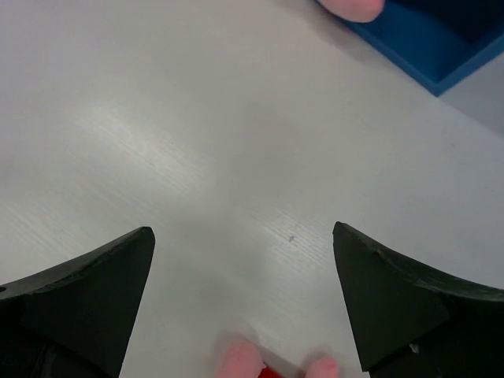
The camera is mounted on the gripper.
Are my finger tips less than 0.39 metres off from the plush at pixel (242,361)? Write 1 for yes and 0 for no.
Answer:
1
